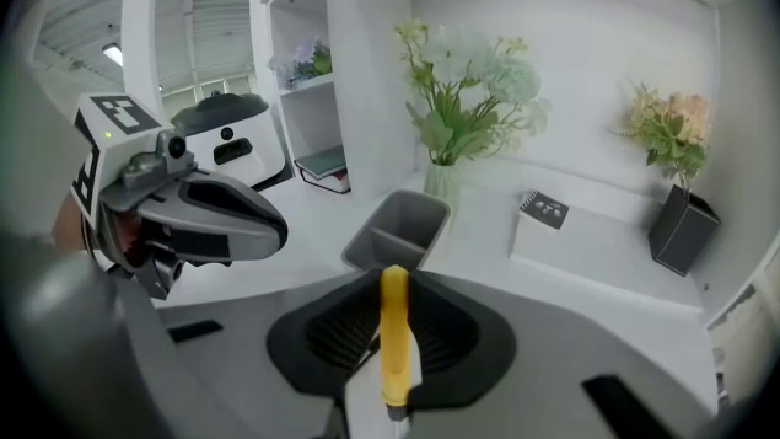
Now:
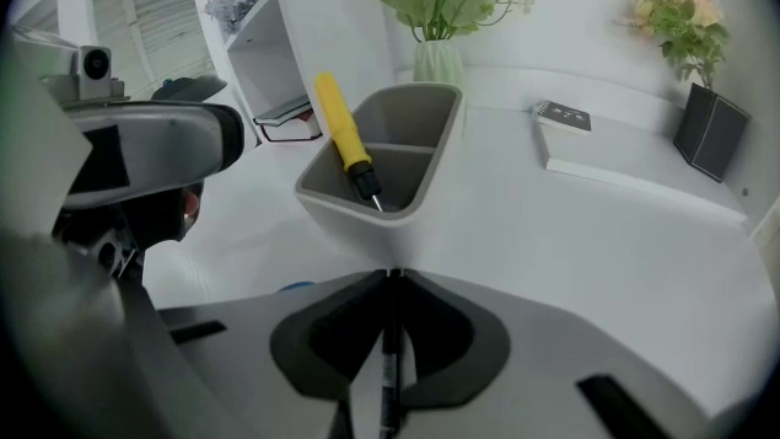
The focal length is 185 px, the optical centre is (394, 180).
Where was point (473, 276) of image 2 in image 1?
hidden
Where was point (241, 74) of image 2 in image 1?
[288, 117]
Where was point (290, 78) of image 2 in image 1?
[329, 127]
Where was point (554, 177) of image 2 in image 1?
[516, 268]
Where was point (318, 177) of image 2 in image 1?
[353, 250]
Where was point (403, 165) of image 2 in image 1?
[404, 253]
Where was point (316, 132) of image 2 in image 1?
[346, 188]
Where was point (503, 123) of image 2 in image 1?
[493, 209]
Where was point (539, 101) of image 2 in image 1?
[529, 190]
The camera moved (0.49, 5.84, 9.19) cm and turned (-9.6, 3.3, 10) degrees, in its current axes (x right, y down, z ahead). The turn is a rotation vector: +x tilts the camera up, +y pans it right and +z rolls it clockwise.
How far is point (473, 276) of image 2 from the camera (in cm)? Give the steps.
In image 1: hidden, so can't triangulate
Estimated depth ~ 10.9 cm
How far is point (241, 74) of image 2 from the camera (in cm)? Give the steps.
In image 1: (288, 117)
Lens distortion: too large to triangulate
Estimated depth ~ 32.1 cm
